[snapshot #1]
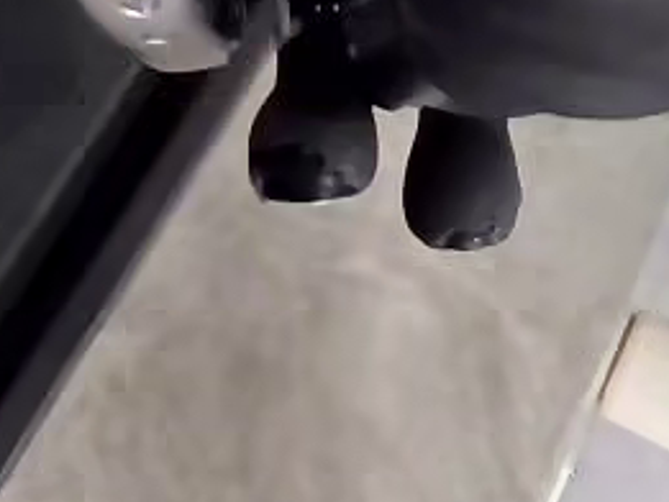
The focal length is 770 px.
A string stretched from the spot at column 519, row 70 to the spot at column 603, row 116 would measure 0.014 m.
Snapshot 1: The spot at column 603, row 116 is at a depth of 0.081 m.
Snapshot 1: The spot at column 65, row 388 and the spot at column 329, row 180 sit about 0.171 m from each other.
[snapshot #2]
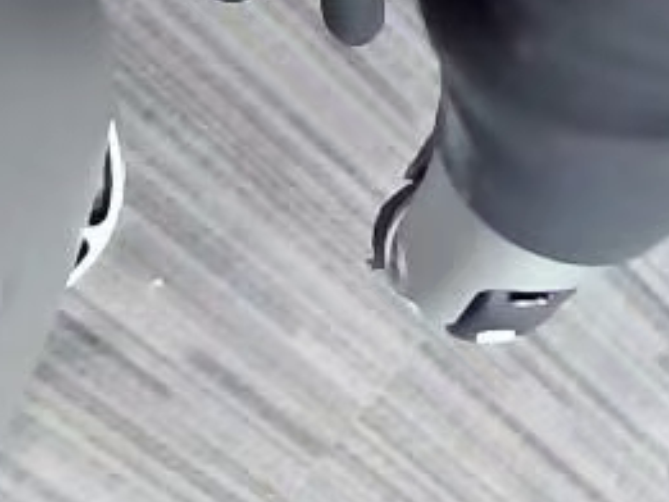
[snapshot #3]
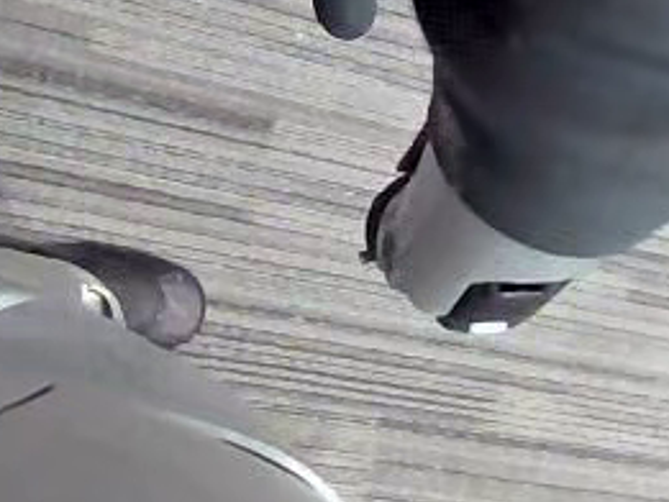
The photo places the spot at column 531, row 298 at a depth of 0.117 m.
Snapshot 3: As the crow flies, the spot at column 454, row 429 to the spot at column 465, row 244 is 0.557 m.
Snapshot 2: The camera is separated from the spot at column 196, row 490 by 0.722 m.
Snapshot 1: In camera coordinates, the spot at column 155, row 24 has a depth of 0.107 m.
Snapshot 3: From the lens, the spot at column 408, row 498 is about 0.636 m away.
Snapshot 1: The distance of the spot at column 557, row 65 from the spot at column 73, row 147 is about 0.233 m.
